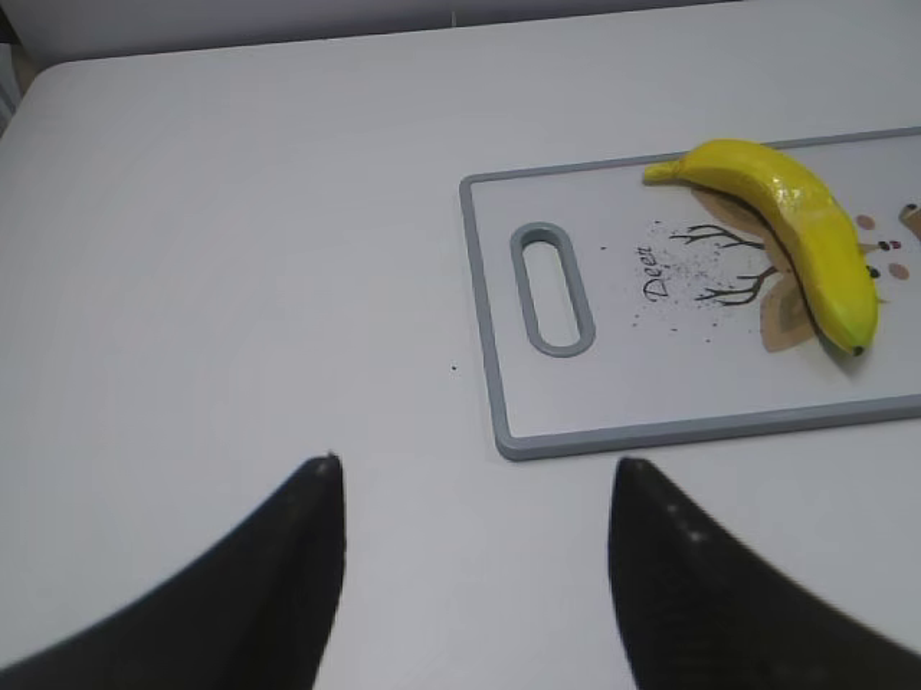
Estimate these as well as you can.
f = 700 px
How far left/right must the TCP travel to sit in line with the banana located at 813,229?
a) left by 203 mm
b) right by 203 mm
b

Estimate the camera's range to the banana located at 813,229.
a) 1232 mm
b) 722 mm
c) 423 mm
d) 2102 mm
c

Are my finger tips less than 200 mm off from the board located at 695,345?
a) No
b) Yes
a

